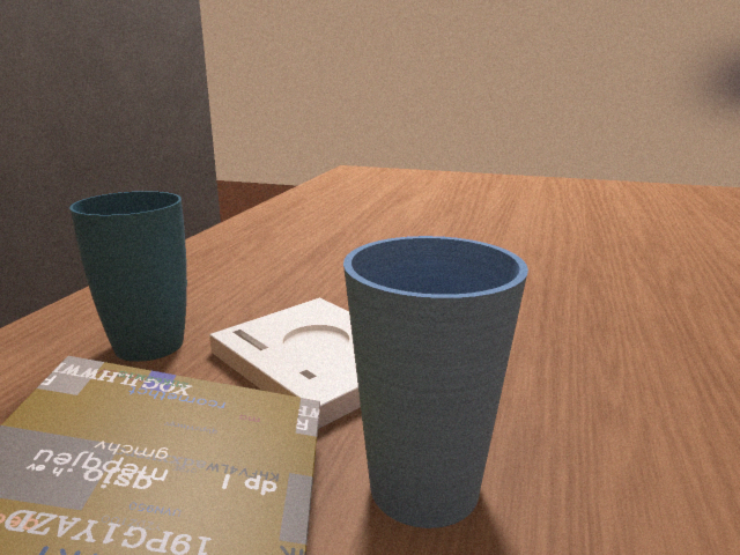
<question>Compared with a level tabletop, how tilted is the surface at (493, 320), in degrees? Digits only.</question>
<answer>84</answer>
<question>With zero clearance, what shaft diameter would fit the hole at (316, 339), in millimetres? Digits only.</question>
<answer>43</answer>
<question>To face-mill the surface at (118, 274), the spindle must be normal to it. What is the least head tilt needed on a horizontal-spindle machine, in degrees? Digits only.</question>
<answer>3</answer>
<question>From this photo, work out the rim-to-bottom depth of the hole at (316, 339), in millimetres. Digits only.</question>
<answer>4</answer>
